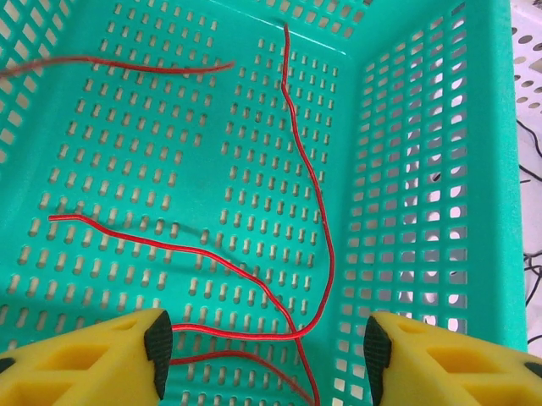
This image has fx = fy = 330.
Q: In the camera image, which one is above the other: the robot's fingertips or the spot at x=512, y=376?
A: the robot's fingertips
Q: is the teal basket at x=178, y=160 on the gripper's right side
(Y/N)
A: N
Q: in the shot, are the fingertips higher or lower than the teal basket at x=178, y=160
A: lower
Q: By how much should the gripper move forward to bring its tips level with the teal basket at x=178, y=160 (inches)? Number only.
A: 5.3
